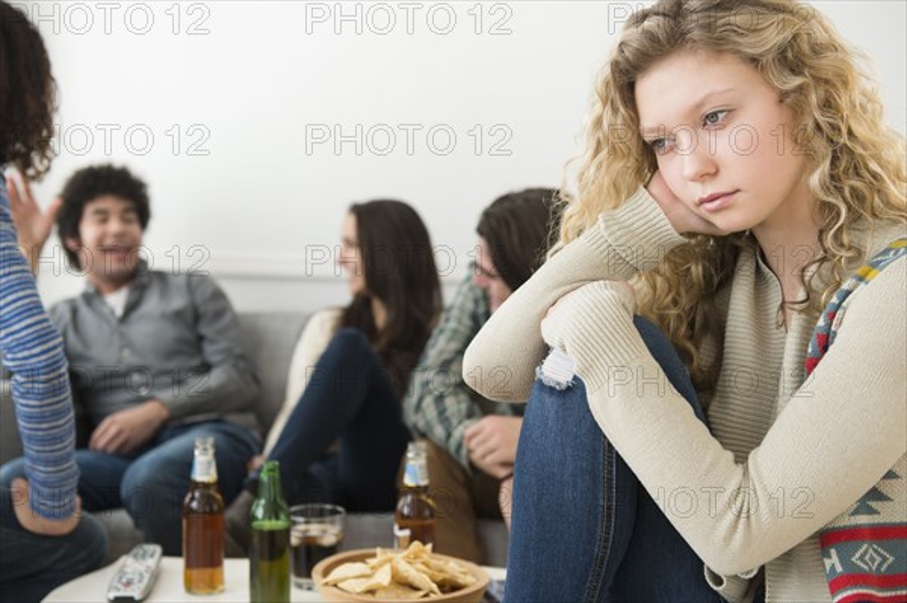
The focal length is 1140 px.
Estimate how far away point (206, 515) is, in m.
1.677
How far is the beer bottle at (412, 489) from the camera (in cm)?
171.2
